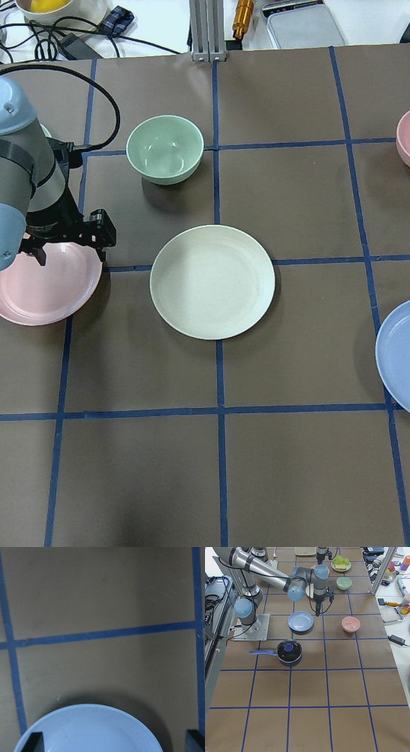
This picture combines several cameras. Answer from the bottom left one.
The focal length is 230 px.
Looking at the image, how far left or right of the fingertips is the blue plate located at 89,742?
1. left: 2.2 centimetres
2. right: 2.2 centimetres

1.

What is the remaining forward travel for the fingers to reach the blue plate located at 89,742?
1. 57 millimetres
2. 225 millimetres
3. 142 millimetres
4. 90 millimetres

3.

